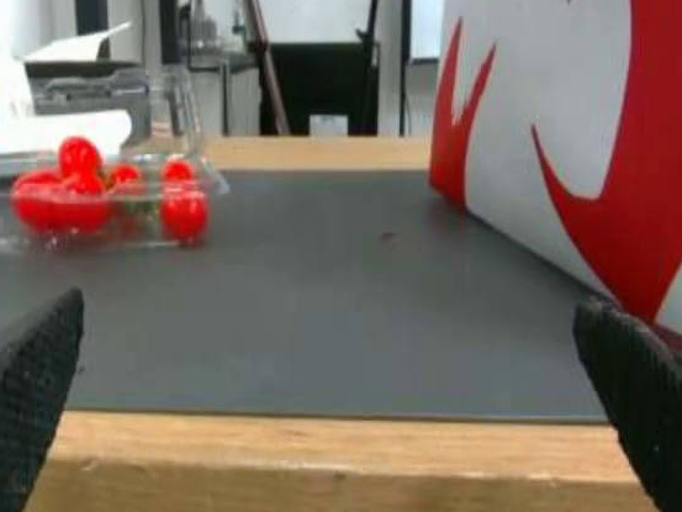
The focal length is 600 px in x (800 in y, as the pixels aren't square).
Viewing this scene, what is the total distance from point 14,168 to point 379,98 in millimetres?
2409

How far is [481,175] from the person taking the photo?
38.7 centimetres

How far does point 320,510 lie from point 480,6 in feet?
0.853

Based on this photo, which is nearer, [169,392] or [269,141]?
[169,392]

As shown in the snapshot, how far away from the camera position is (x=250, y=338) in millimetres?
249

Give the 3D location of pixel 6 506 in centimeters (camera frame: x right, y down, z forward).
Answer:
(-5.1, 2.9, 8.6)

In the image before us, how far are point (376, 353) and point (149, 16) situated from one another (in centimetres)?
119.0

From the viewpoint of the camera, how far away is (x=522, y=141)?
12.92 inches

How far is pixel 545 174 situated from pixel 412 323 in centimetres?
9.8

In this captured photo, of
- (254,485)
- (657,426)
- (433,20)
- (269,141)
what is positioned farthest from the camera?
(433,20)

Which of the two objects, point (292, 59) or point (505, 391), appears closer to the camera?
point (505, 391)

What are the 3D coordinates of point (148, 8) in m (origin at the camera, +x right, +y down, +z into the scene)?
(-0.412, -0.397, 1.249)

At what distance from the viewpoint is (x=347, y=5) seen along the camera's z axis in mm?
2660

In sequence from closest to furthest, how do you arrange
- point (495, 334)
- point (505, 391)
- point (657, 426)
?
1. point (657, 426)
2. point (505, 391)
3. point (495, 334)

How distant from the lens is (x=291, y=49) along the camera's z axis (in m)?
2.670

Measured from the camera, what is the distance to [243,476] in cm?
17.9

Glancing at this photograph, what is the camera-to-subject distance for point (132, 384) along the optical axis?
0.213 meters

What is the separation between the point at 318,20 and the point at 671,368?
2.701 meters

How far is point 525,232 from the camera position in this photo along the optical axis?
0.350 m

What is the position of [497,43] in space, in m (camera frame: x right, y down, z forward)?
(0.085, -0.087, 0.344)

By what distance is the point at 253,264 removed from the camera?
13.04 inches

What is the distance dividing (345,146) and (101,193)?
41.8 cm
